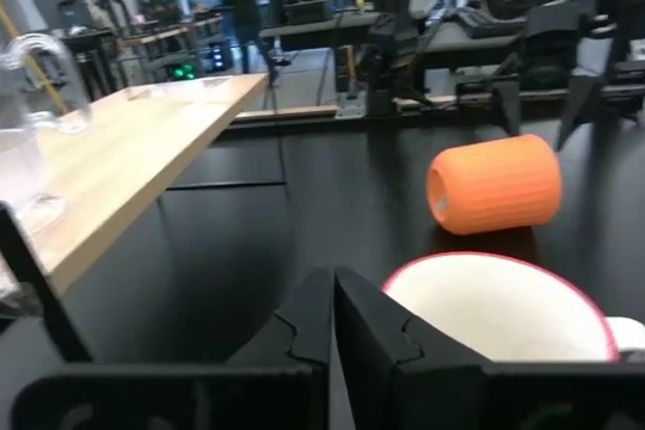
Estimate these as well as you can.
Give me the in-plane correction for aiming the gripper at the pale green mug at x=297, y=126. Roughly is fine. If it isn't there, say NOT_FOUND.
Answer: NOT_FOUND
Quick check: fingertips to the white mug at x=502, y=303, along the approach axis, how far? Roughly is fine. If it isn't there, say NOT_FOUND.
Answer: Roughly 4 centimeters.
